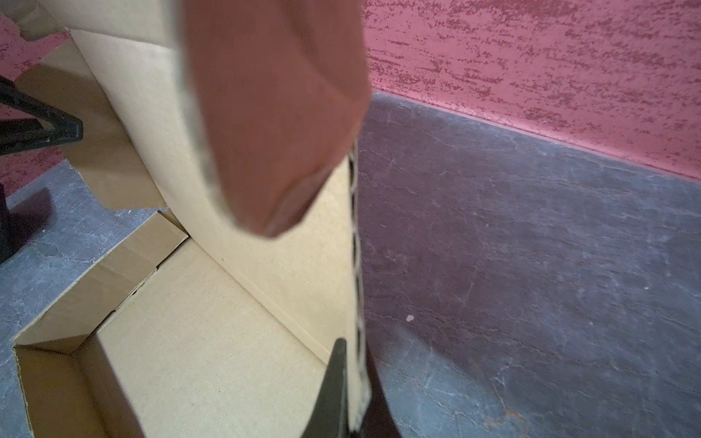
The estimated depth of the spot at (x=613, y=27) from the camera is 0.240 m.
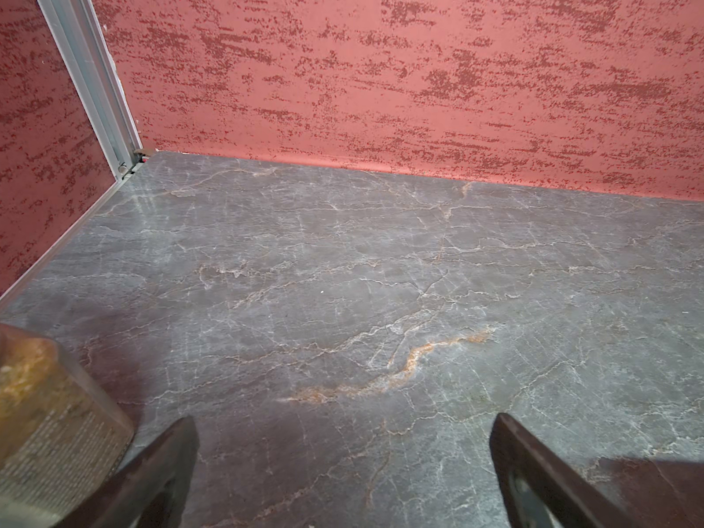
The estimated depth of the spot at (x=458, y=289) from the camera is 0.282 m.
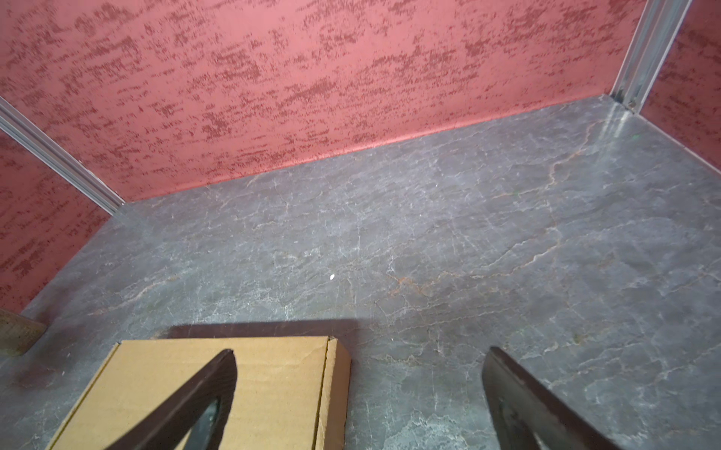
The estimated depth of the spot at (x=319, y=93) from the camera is 0.482 m.
